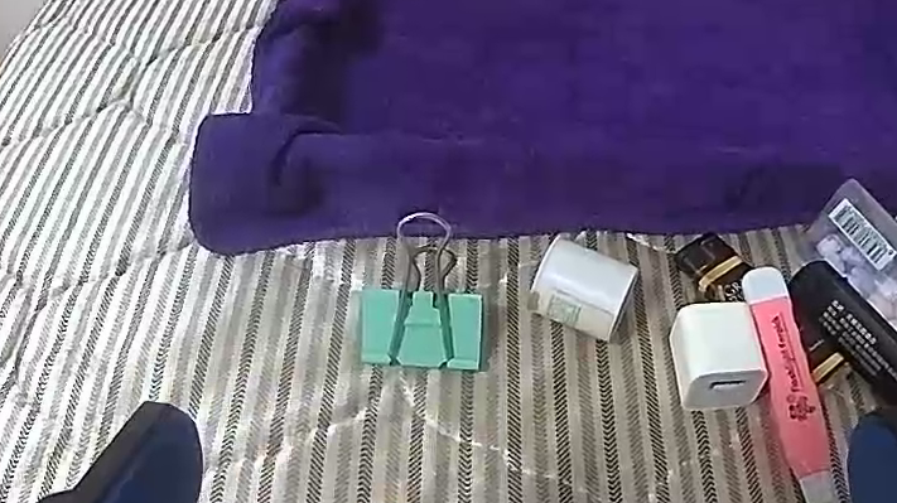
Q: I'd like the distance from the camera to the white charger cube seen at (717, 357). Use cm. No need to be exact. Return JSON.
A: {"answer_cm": 24}
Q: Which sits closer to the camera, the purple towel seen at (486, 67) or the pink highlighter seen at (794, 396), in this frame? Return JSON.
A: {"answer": "pink highlighter"}
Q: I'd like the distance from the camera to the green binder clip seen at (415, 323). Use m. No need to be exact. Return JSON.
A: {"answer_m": 0.25}
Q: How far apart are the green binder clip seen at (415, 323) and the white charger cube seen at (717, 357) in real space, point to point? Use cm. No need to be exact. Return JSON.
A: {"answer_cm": 10}
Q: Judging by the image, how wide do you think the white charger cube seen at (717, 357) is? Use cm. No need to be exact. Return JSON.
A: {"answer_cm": 3}
